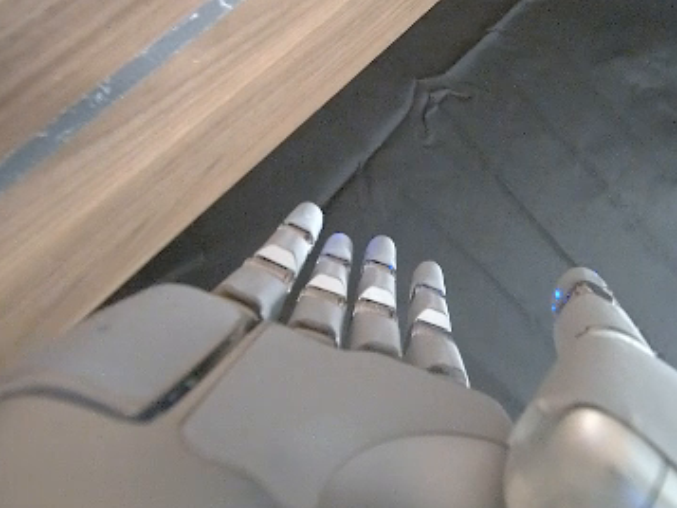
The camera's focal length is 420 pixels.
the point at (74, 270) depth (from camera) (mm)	385
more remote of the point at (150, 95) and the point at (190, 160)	point at (190, 160)
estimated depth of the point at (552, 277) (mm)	501
